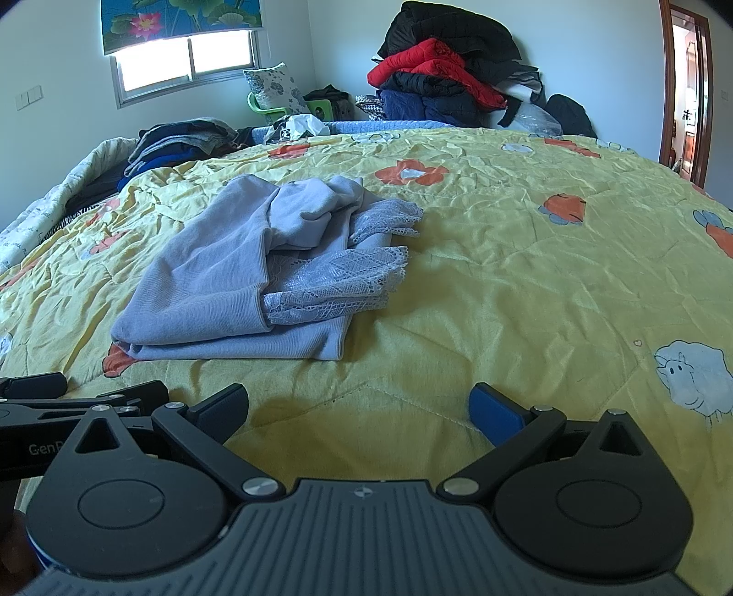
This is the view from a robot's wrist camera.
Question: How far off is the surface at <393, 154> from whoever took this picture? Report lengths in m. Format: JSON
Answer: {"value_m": 0.508}

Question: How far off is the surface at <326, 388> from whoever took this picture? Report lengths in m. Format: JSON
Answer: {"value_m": 0.157}

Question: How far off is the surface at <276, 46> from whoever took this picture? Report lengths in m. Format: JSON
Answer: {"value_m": 2.032}

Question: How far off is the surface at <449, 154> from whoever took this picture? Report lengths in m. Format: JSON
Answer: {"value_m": 0.500}

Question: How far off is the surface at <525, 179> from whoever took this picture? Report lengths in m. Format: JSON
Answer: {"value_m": 0.380}

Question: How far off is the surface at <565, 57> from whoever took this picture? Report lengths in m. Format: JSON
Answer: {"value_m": 1.312}

